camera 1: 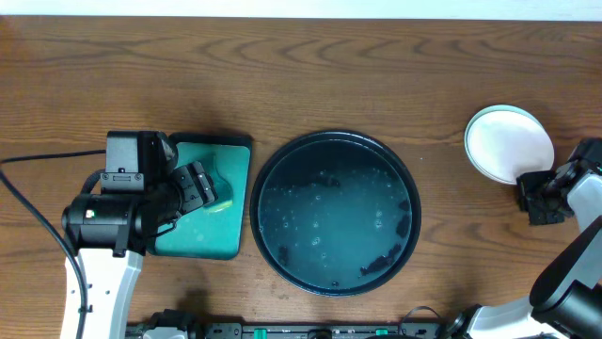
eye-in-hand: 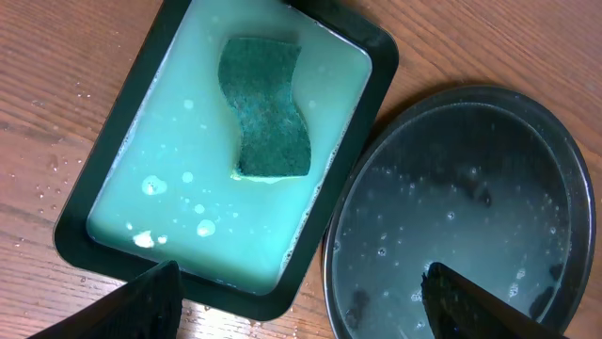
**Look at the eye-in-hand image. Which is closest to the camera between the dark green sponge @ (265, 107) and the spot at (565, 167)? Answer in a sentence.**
Comparing how far the dark green sponge @ (265, 107) and the spot at (565, 167) are from the camera, the nearer is the dark green sponge @ (265, 107).

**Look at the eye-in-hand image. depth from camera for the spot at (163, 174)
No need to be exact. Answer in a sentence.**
The estimated depth of the spot at (163, 174) from the camera is 256 mm.

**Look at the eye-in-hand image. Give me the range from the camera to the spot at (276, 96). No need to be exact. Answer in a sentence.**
The estimated depth of the spot at (276, 96) from the camera is 252 mm.

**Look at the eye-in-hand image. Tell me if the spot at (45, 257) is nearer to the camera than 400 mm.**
Yes.

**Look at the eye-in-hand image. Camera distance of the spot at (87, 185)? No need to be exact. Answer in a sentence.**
The scene depth at the spot at (87, 185) is 238 mm.

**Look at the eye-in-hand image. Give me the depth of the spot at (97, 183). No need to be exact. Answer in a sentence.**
The image puts the spot at (97, 183) at a depth of 242 mm.

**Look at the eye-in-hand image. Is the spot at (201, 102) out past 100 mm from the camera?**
Yes.

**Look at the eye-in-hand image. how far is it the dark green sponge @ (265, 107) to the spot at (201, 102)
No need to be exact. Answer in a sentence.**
The Euclidean distance from the dark green sponge @ (265, 107) to the spot at (201, 102) measures 57 mm.

